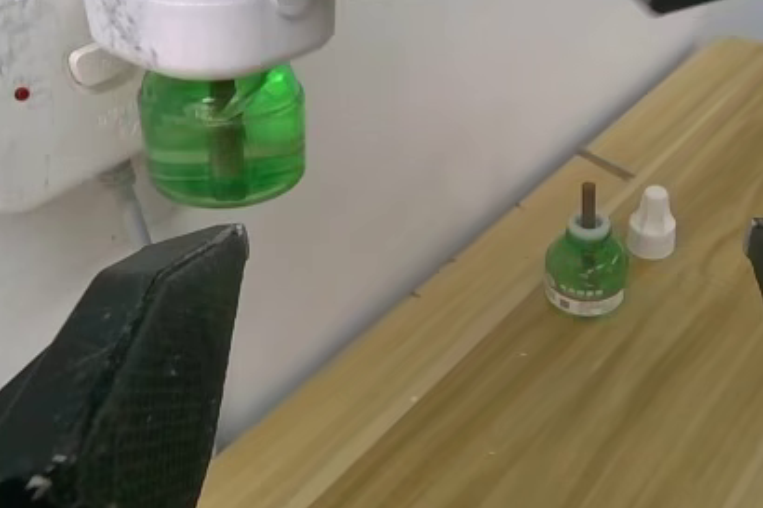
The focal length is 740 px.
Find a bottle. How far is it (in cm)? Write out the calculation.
Location: (585, 259)
Endpoints: (549, 250), (626, 250)
Size in the image = 626 - 549 = 77 px
True size ≈ 4.3 cm
Depth = focal length * true size / size in the image = 740 * 4.3 / 77 = 41.3 cm
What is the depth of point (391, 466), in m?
0.365
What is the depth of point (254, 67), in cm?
16.2
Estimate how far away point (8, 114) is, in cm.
20.9
